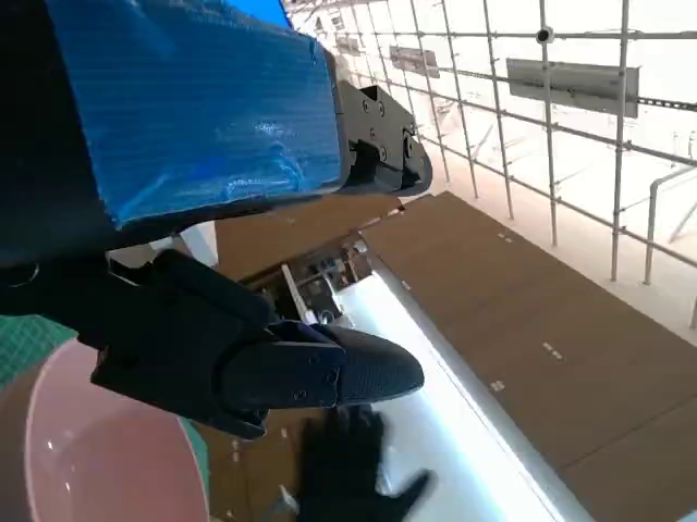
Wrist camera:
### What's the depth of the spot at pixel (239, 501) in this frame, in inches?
71.8in

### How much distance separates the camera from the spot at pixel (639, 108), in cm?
247.6cm

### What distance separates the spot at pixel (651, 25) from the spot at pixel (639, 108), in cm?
44.4cm

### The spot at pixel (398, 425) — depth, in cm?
241.1cm

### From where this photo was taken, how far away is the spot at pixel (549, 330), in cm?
221.9cm

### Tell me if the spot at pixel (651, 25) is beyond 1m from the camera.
yes

